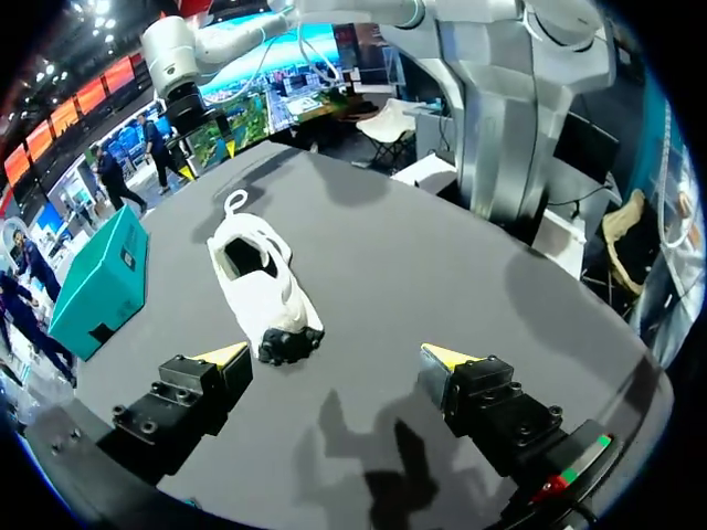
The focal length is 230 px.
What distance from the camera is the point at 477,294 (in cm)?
27.3

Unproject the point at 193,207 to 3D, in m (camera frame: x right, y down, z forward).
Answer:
(-0.477, -0.180, 0.610)

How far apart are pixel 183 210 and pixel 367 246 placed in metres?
0.629

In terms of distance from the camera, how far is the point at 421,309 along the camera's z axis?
0.908 feet

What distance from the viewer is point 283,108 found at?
2089mm

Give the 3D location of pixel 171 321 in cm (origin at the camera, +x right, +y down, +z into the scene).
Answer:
(-30.6, 10.1, 32.0)

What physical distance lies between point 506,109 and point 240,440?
2.649ft

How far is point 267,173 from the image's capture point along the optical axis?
638 mm

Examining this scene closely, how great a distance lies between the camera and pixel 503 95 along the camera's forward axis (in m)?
0.359

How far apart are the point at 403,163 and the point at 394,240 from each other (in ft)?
6.604

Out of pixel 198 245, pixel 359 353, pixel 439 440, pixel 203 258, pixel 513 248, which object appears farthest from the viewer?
pixel 198 245

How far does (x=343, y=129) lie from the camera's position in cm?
319.2

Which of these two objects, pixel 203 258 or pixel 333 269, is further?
pixel 203 258

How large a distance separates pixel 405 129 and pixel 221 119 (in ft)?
5.593

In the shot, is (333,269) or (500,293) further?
(333,269)

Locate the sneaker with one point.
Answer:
[260, 282]

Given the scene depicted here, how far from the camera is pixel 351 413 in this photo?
206mm

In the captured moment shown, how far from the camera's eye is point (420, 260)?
33.0 cm
